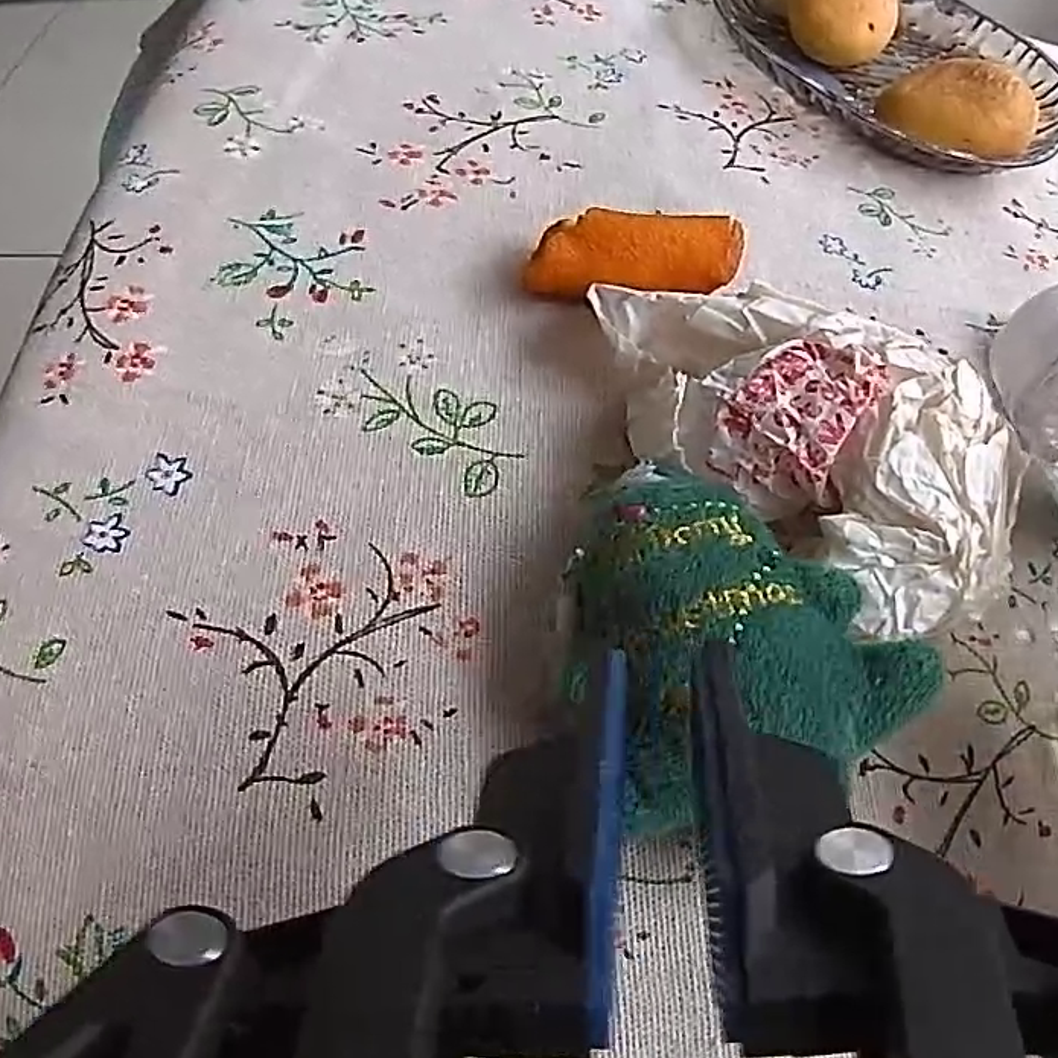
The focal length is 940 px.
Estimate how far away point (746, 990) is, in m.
0.064
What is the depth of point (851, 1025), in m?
0.064
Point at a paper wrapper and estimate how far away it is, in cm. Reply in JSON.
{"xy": [848, 416], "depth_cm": 16.8}
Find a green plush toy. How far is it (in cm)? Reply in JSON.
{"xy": [679, 568], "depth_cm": 14.5}
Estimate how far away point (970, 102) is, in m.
0.286
